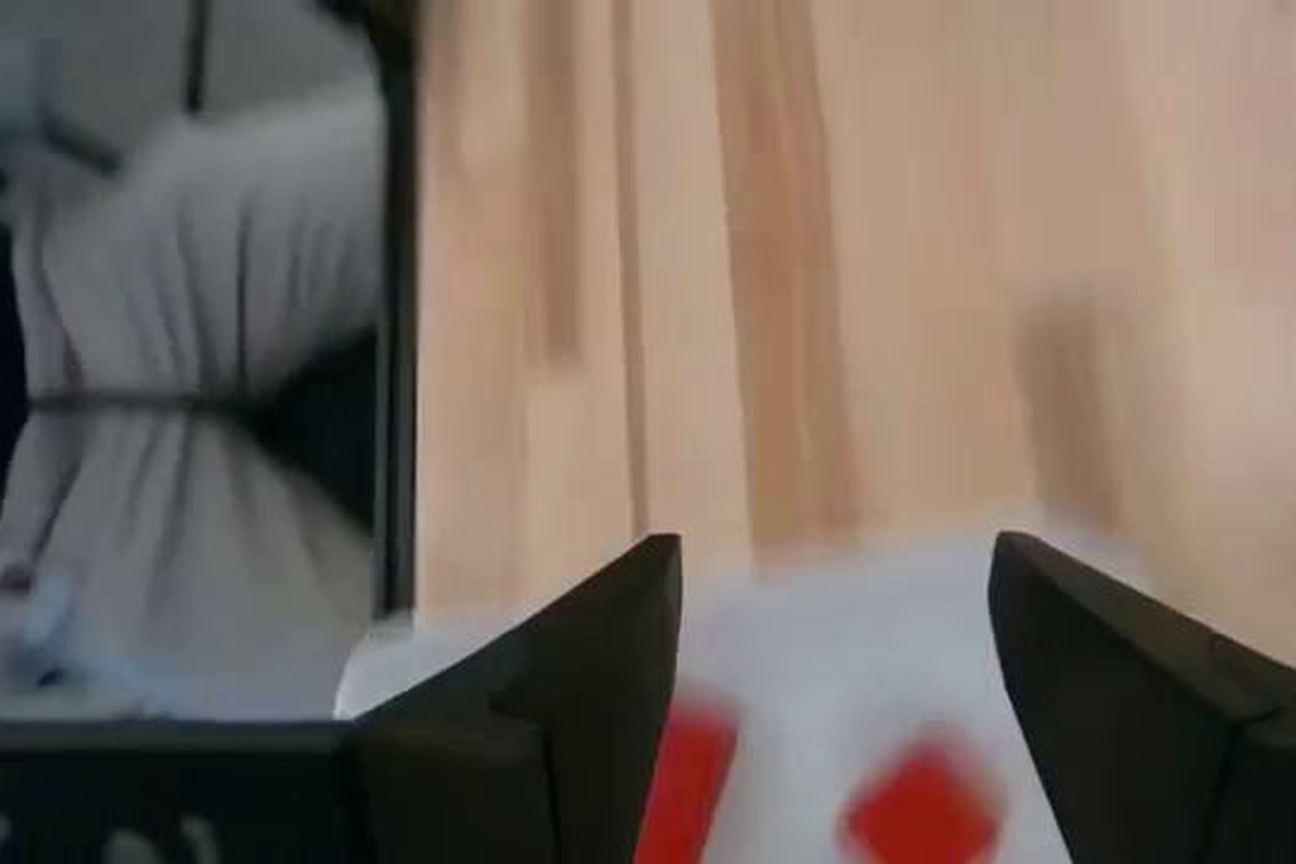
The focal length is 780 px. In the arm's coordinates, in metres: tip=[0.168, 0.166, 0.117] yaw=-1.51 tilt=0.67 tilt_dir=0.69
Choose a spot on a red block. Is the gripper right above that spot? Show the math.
Red block: pixel (697, 745)
Going straight down, the gripper lands at: (990, 571)
Offset right in the image ≈ -0.086 m
Offset up in the image ≈ -0.052 m
Image right, in the arm's axes = (cos(yaw), sin(yaw)) = (cos(-1.51), sin(-1.51)) = (0.061, -0.998)
Image up, in the arm's axes = (-sin(yaw), cos(yaw)) = (0.998, 0.061)
Move = offset right × image right + offset up × image up = -0.086 × (0.061, -0.998) + (-0.052) × (0.998, 0.061) = (-0.057, 0.083) m
Target = tip + move = (0.168, 0.166) + (-0.057, 0.083) = (0.111, 0.249) m
Length of the move = √((-0.057)² + 0.083²) = 0.101 m
Lined up (within 0.02 m)? 0.101 ≥ 0.02, so no
